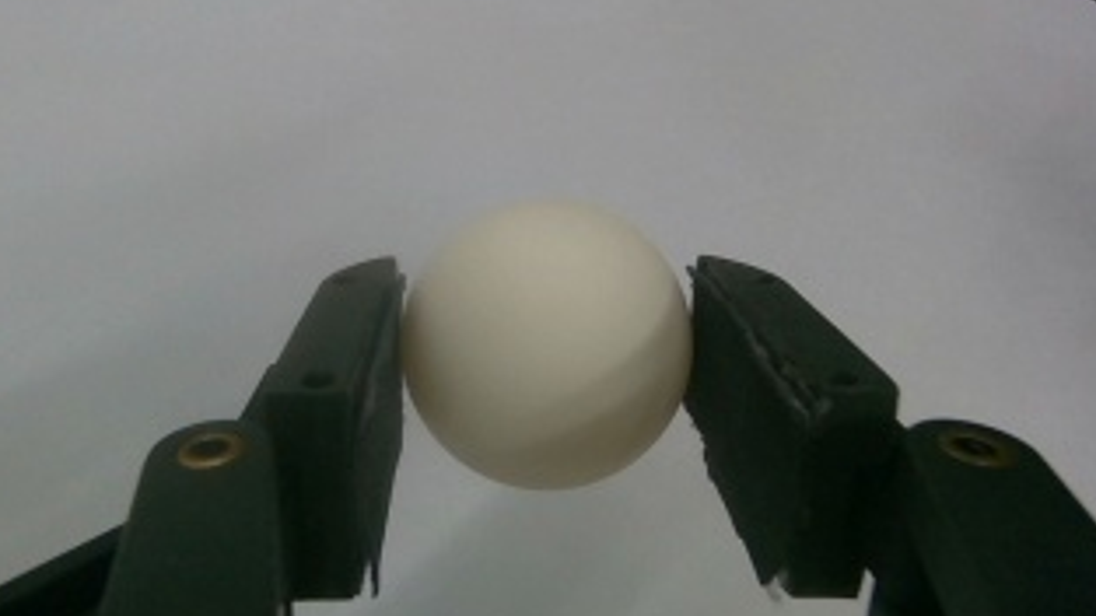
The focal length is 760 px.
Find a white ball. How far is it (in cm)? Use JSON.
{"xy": [548, 316], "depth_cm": 8.1}
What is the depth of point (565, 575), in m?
0.183
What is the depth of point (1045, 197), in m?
0.304
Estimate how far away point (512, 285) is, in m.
0.081
